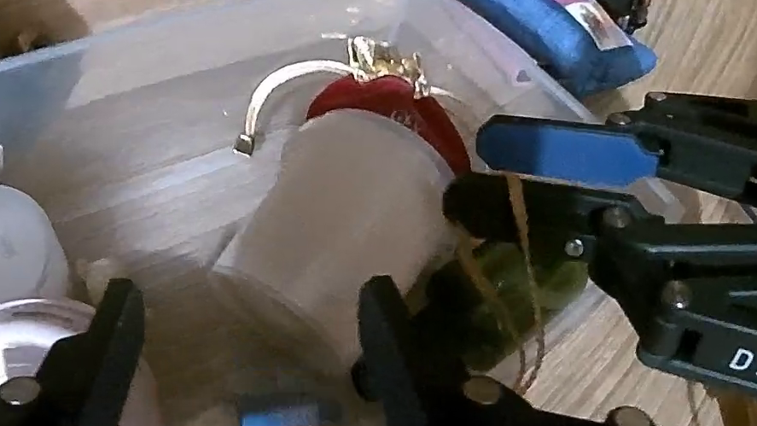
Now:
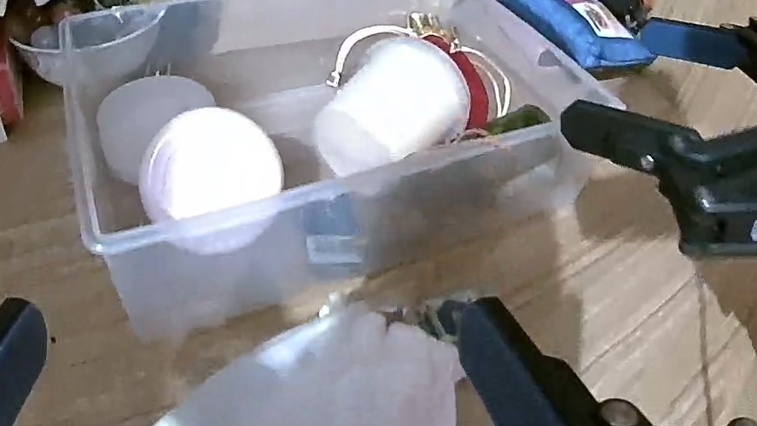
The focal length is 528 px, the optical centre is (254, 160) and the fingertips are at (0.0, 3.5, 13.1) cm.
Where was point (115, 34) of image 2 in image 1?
out of view
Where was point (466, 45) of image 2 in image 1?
[435, 83]
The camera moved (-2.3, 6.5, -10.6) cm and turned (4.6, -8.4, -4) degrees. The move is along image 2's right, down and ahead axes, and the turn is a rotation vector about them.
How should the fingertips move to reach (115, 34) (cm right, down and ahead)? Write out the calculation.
Match in image 1: out of view, so can't triangulate
Estimated depth ≈ 27.8 cm
Right of the camera ≈ -7.7 cm
Down from the camera ≈ -6.9 cm
From the fingertips = (right, down, depth) - fingertips = (-7.7, -6.9, 27.8) - (0.0, 3.5, 13.1) = (-7.7, -10.4, 14.7) cm
Between the fingers? no
